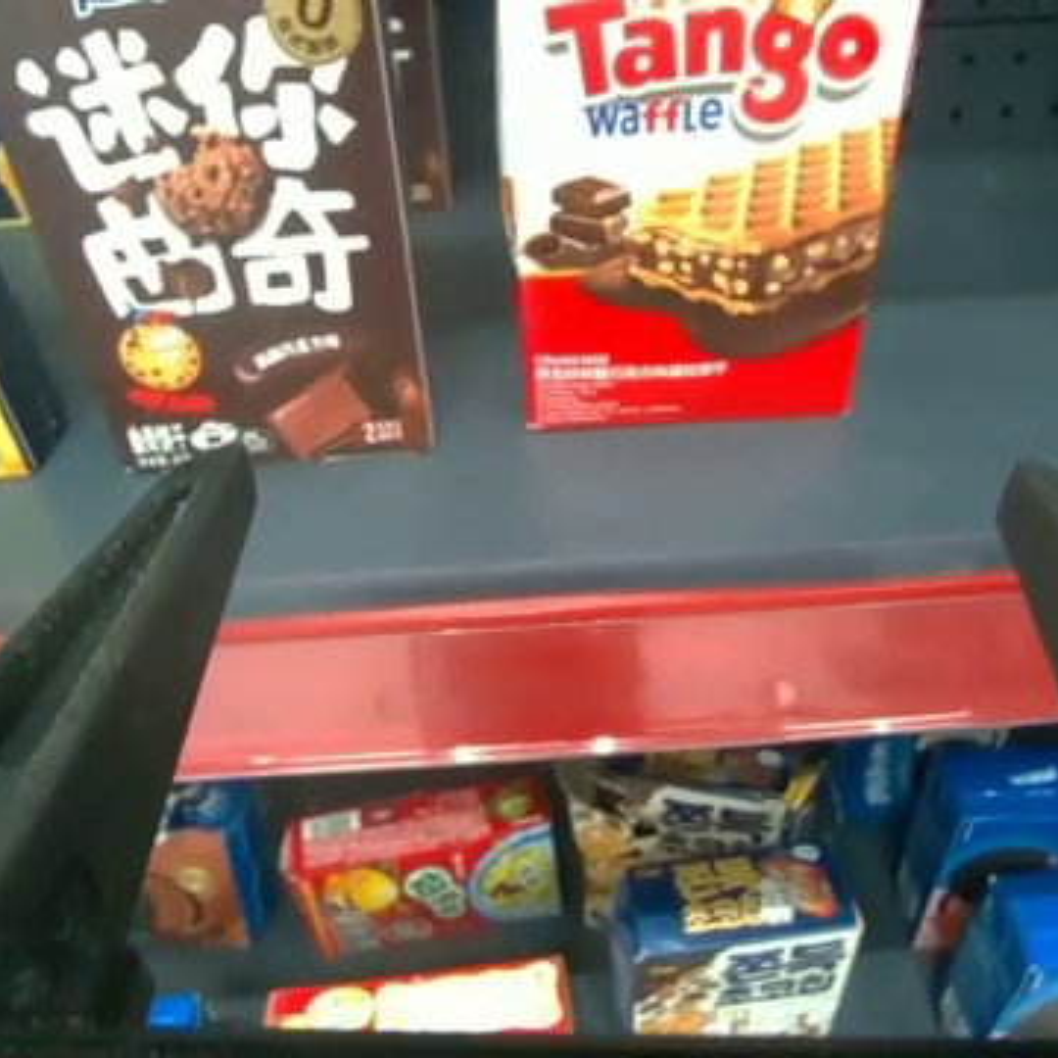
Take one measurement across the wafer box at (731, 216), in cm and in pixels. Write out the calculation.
Physical size ≈ 10.0 cm
Endpoints: (506, 216), (886, 216)
Size in pixels = 886 - 506 = 380 px
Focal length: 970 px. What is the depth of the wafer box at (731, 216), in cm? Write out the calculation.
Depth = focal length · physical size / size in pixels = 970 · 10.0 / 380 = 25.5 cm
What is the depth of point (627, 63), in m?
0.227
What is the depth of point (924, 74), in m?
0.449
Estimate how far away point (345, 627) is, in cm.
23.7
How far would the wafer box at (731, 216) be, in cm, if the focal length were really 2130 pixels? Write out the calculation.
Depth = focal length · physical size / size in pixels = 2130 · 10.0 / 380 = 56.1 cm
